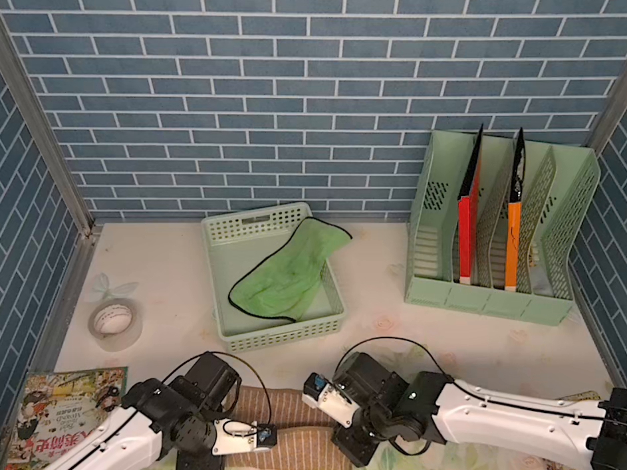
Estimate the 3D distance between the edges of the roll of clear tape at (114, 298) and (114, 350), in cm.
10.7
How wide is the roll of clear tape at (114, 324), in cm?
11.6
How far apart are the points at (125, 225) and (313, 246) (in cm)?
51.6
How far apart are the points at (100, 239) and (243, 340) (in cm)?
50.4
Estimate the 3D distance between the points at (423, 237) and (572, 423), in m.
0.743
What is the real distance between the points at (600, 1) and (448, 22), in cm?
27.2
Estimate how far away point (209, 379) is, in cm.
64.6
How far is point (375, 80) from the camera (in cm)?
96.9
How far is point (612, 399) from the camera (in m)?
0.483
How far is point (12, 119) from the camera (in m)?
0.972
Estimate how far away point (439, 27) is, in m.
0.892
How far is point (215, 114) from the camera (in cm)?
103.1
